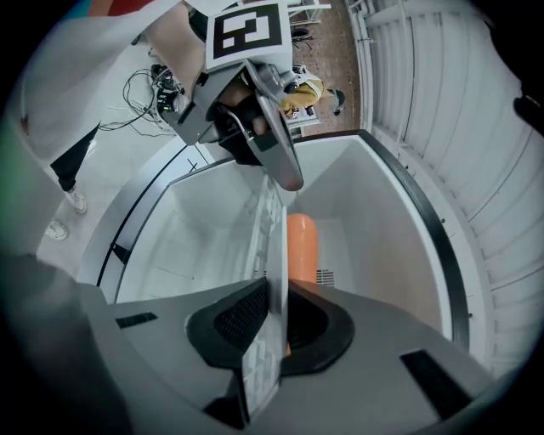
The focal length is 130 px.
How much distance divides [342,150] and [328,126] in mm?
2762

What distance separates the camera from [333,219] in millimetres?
303

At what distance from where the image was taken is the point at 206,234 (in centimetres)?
34.0

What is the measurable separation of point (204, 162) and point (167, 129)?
1.093m

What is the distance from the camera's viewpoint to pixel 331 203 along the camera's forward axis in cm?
26.5

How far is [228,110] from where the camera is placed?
98mm

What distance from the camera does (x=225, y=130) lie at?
0.422 feet

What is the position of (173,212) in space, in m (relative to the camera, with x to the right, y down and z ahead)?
(-0.238, -0.008, 0.263)

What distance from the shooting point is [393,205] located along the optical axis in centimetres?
10.3

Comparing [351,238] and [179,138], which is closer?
[351,238]

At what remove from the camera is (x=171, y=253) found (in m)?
0.242

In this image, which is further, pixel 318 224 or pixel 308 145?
pixel 318 224

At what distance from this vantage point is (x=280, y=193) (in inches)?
10.20

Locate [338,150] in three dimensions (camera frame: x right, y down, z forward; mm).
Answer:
(102, -102, 175)

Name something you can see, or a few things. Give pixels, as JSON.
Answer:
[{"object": "plate", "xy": [274, 254]}, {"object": "orange food", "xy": [302, 247]}]

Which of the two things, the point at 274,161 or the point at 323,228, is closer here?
the point at 274,161

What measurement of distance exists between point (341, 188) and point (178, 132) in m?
0.268

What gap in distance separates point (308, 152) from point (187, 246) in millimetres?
340
